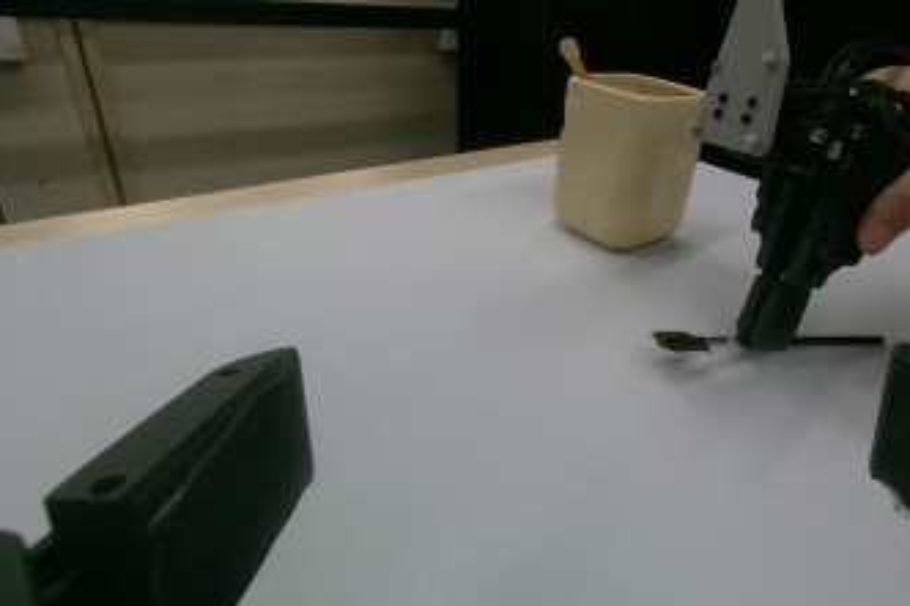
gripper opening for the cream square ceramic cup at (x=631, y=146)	9.4cm.
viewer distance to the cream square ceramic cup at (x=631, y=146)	39.2cm.
